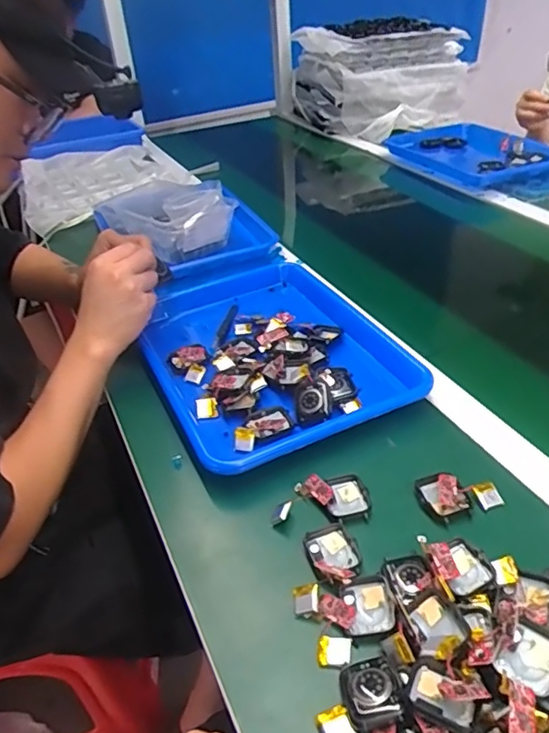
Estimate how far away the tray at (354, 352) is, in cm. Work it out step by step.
Opposite edges: (195, 455), (422, 364)
Actual size ≈ 28.5 cm
Size in pixels = √((422 − 195)² + (455 − 364)²) = 245 px
Focal length ≈ 570 px
Depth = focal length × actual size ÷ size in pixels = 570 × 28.5 ÷ 245 = 66.3 cm
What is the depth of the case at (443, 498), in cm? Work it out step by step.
Opposite edges: (425, 477), (447, 523)
Actual size ≈ 4.4 cm
Size in pixels = √((447 − 425)² + (523 − 477)²) = 51 px
Depth = focal length × actual size ÷ size in pixels = 570 × 4.4 ÷ 51 = 49.2 cm
